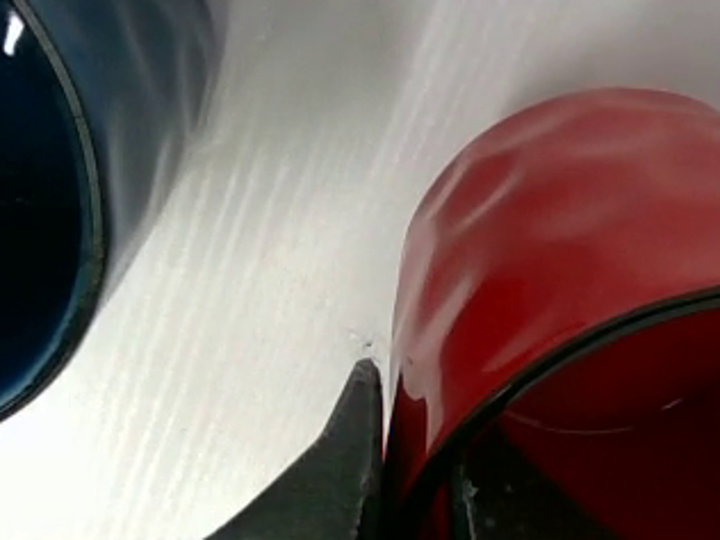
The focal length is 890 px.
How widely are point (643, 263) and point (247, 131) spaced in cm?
11.5

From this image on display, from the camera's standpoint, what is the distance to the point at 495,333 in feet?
0.36

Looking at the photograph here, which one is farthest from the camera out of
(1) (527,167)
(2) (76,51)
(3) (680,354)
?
(3) (680,354)

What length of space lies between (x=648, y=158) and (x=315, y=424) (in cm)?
12.9

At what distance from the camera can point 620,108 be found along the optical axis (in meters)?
0.16

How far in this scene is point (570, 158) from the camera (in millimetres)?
138

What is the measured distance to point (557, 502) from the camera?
9.0cm

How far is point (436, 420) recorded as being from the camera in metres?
0.11

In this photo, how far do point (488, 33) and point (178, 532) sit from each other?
15.7cm

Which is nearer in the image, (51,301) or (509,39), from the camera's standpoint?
(51,301)

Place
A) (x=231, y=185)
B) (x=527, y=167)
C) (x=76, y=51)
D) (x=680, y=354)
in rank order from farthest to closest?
(x=231, y=185), (x=680, y=354), (x=527, y=167), (x=76, y=51)

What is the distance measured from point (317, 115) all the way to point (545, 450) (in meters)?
0.09

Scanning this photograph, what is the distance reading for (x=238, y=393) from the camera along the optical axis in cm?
22.9

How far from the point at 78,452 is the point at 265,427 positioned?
51mm

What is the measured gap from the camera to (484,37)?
186 millimetres

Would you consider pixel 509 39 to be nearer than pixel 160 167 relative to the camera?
No

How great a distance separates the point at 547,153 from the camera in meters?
0.14

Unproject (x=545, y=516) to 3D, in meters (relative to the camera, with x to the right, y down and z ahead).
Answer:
(0.018, 0.024, 0.086)

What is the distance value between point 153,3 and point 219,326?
94 mm

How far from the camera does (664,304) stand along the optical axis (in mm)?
95

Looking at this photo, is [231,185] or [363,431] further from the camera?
[231,185]

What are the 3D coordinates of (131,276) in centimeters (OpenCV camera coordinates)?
(-5.4, 0.2, 21.7)

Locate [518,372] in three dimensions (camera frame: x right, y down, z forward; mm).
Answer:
(18, 12, 99)
